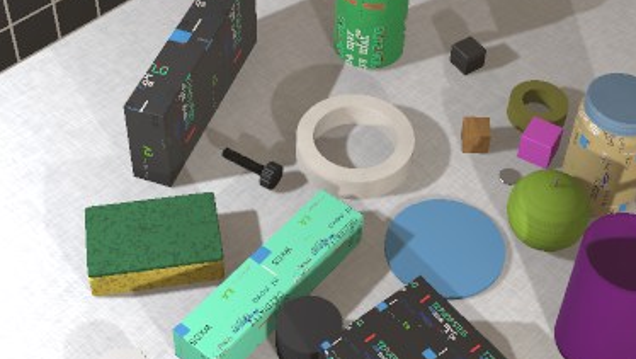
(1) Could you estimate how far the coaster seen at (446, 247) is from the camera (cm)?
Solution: 95.6 cm
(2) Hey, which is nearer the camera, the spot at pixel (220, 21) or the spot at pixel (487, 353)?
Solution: the spot at pixel (487, 353)
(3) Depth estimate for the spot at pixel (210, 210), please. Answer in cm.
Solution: 94.1 cm
